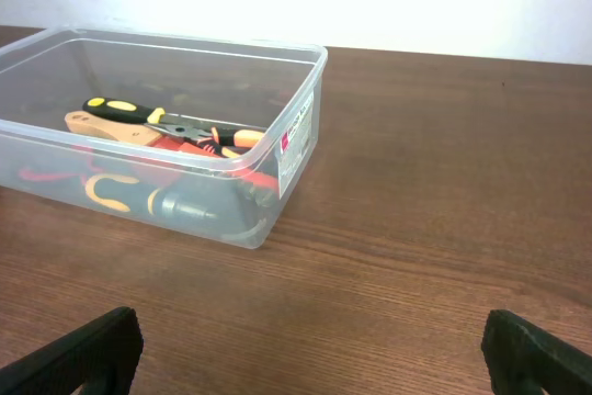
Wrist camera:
How would the gripper need to translate, in its own coordinates, for its tips to touch the container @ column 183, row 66? [inches] Left by 5.6 inches / up by 1.5 inches / forward by 13.4 inches.
